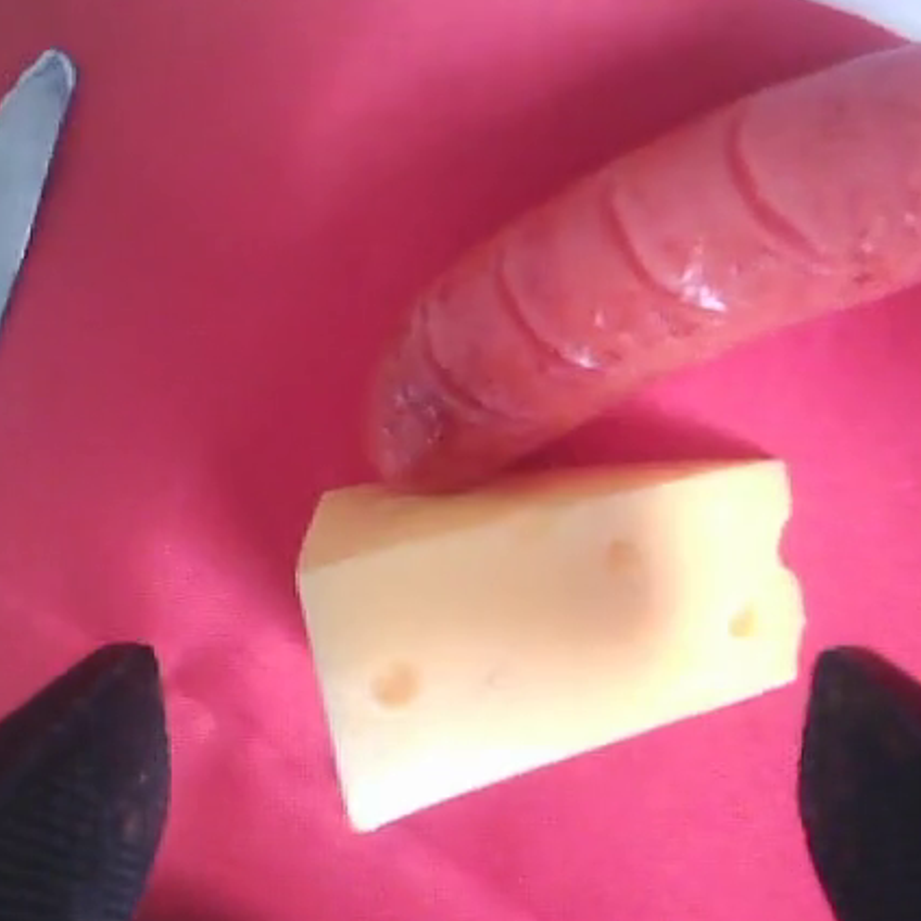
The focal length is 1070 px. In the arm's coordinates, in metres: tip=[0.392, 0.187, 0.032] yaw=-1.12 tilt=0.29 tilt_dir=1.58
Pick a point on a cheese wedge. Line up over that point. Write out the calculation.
Cheese wedge: at (552, 631)
Spot straight below the gripper: (518, 676)
Error right in the picture ≈ 0.003 m
Error up in the picture ≈ 0.004 m
Picture right, in the arm's axes = (cos(yaw), sin(yaw)) = (cos(-1.12), sin(-1.12)) = (0.436, -0.900)
Picture up, in the arm's axes = (-sin(yaw), cos(yaw)) = (0.900, 0.436)
Move = error right × picture right + error up × picture up = 0.003 × (0.436, -0.900) + 0.004 × (0.900, 0.436) = (0.005, -0.001) m
New position = tip + move = (0.392, 0.187) + (0.005, -0.001) = (0.397, 0.186) m
Distance to move = √(0.005² + (-0.001)²) = 0.005 m
Lined up before the move (within 0.02 m)? 0.005 < 0.02, so yes
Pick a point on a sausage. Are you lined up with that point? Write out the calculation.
Sausage: at (743, 240)
Spot straight below the gripper: (518, 676)
Error right in the picture ≈ 0.023 m
Error up in the picture ≈ 0.054 m
Picture right, in the arm's axes = (cos(yaw), sin(yaw)) = (cos(-1.12), sin(-1.12)) = (0.436, -0.900)
Picture up, in the arm's axes = (-sin(yaw), cos(yaw)) = (0.900, 0.436)
Move = error right × picture right + error up × picture up = 0.023 × (0.436, -0.900) + 0.054 × (0.900, 0.436) = (0.059, 0.003) m
New position = tip + move = (0.392, 0.187) + (0.059, 0.003) = (0.451, 0.190) m
Distance to move = √(0.059² + 0.003²) = 0.059 m
Lined up (within 0.02 m)? 0.059 ≥ 0.02, so no
